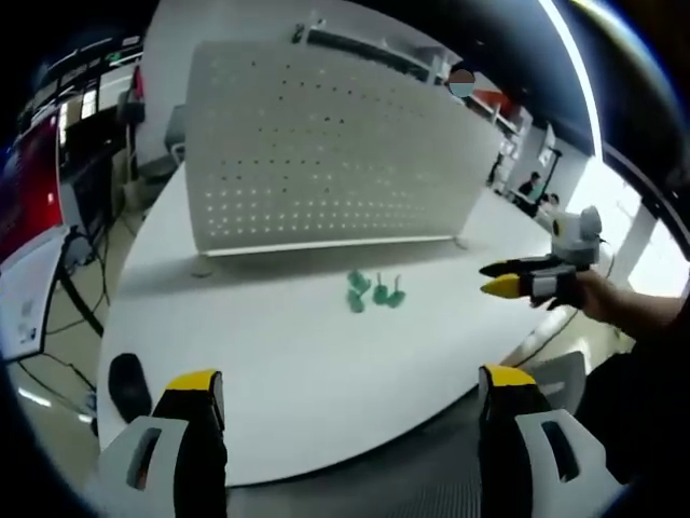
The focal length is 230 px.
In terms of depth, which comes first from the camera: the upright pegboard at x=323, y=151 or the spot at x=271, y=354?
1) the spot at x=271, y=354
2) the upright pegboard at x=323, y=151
1
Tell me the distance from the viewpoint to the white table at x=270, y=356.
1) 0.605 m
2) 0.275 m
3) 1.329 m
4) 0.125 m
2
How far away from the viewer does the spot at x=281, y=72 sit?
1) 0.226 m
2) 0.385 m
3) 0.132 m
1
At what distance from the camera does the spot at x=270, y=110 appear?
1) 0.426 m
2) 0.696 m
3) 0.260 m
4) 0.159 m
3
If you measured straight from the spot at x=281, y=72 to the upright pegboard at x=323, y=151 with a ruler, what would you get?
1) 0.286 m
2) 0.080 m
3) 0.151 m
3
